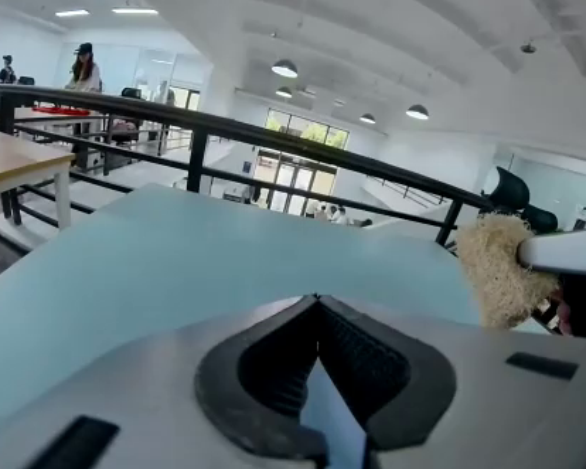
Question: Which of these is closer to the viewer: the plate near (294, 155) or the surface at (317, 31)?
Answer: I can't see the plate here.

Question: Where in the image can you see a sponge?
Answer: (497, 268)

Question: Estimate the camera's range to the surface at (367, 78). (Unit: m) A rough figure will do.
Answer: The depth is 4.7 m.

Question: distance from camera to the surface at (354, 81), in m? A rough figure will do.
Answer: Its depth is about 5.0 m.

